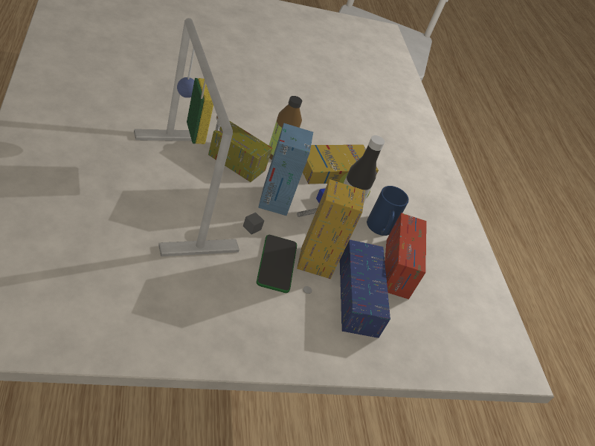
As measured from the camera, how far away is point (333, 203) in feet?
3.97

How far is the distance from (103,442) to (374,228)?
935 millimetres

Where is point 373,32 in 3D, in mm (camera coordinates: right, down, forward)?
(260, -652, 2206)

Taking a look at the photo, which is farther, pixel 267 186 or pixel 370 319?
pixel 267 186

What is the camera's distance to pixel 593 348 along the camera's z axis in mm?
2487

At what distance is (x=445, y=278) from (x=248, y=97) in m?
0.71

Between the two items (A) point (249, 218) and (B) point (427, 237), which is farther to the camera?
(B) point (427, 237)

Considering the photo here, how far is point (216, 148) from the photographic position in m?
1.50

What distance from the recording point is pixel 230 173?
1499 millimetres

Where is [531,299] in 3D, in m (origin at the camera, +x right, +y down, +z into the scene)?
(0.936, 0.308, 2.583)

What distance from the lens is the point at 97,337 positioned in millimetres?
1110

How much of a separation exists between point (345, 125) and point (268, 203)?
0.45 meters

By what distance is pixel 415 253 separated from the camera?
134.1 centimetres

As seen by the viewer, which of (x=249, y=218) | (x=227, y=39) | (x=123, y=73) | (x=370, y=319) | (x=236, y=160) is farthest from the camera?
(x=227, y=39)

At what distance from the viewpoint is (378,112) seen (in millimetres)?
1858

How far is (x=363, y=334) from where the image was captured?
1.27 m

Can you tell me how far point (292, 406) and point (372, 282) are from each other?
818 mm

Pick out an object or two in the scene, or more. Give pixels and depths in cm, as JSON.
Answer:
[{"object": "phone", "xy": [277, 264], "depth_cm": 133.0}, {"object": "box", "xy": [364, 289], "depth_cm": 126.7}]
